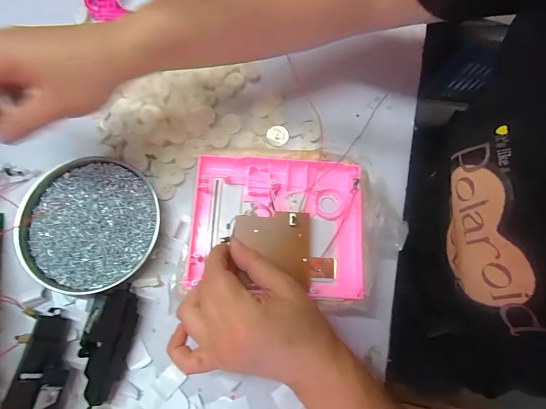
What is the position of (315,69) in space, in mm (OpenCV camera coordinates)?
(53, -168, 401)

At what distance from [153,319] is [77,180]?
6.44 inches

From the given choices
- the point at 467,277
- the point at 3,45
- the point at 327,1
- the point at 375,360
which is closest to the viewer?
the point at 3,45

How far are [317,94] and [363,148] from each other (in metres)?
0.087

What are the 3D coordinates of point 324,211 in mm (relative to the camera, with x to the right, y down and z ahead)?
(52, 7, 323)

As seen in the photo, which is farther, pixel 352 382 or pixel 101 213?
pixel 101 213

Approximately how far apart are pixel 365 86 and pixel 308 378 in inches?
13.23

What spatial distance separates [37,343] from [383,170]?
1.268 feet

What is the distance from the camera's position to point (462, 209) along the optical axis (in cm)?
24.4

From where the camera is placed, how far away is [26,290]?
0.301 m

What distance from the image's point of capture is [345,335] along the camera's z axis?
0.321 m

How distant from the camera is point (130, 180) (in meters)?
0.325

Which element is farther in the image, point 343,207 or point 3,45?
point 343,207

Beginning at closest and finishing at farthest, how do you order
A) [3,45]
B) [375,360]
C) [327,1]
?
[3,45] → [327,1] → [375,360]

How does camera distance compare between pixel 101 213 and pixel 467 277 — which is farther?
pixel 101 213

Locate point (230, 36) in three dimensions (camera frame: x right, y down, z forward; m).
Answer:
(-0.035, -0.138, 0.263)

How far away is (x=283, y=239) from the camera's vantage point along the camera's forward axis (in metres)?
0.304

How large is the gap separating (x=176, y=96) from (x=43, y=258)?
0.218 metres

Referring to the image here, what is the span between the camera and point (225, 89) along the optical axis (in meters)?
0.380

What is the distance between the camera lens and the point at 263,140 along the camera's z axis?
366 millimetres

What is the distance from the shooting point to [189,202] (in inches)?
13.60

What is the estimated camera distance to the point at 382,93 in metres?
0.397

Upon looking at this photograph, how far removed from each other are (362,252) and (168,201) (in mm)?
209
